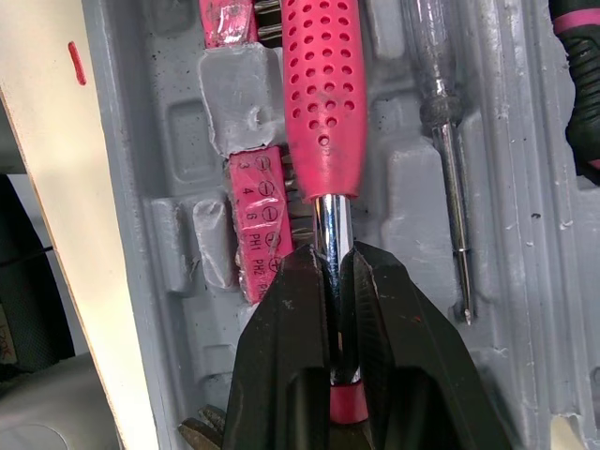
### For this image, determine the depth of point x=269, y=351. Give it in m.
0.063

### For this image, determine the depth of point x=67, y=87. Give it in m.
0.134

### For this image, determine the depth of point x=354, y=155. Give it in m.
0.095

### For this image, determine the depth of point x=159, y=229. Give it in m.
0.119

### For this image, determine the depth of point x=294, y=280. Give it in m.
0.077

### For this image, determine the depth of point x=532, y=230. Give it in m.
0.101

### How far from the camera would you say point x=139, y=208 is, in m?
0.116

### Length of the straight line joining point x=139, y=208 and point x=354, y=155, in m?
0.071

